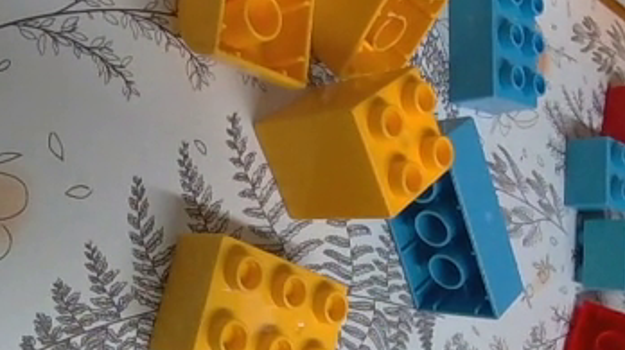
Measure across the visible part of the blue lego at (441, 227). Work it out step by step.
Physical size ≈ 3.6 cm
Edge pixels: (395, 242), (500, 210)
Size in pixels = √((500 − 395)² + (242 − 210)²) = 110 px
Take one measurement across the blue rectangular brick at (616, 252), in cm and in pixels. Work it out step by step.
Physical size ≈ 3.1 cm
Edge pixels: (616, 219), (616, 289)
Size in pixels = 289 − 219 = 70 px
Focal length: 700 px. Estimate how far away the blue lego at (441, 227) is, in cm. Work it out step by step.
Distance = focal length × physical size / size in pixels = 700 × 3.6 / 110 = 22.9 cm
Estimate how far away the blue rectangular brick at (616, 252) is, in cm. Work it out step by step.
Distance = focal length × physical size / size in pixels = 700 × 3.1 / 70 = 31.0 cm
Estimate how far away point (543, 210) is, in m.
0.31
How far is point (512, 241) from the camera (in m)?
0.29
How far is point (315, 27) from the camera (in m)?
0.22
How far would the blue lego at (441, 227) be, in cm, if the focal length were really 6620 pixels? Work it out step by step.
Distance = focal length × physical size / size in pixels = 6620 × 3.6 / 110 = 216.7 cm
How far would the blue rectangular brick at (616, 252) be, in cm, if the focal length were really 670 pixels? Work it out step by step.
Distance = focal length × physical size / size in pixels = 670 × 3.1 / 70 = 29.7 cm
